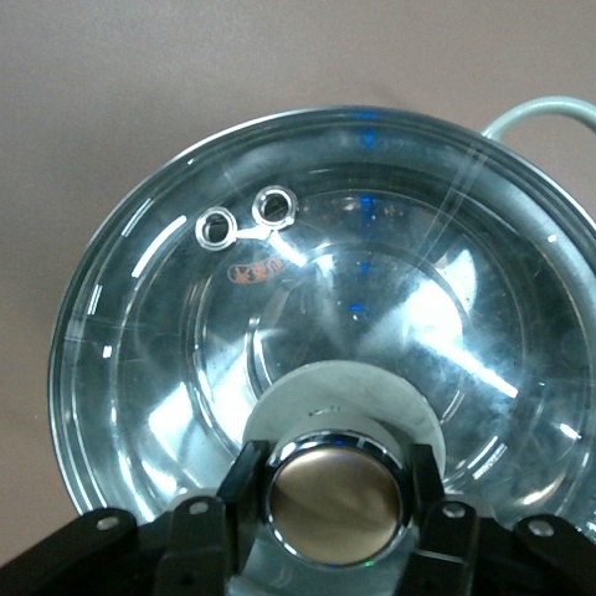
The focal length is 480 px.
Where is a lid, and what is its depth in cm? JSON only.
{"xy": [463, 312], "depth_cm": 21.3}
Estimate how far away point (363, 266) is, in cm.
21.1
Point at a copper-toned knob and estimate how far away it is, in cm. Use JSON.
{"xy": [335, 497], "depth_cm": 13.5}
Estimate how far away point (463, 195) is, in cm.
18.3
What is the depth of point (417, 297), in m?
0.21
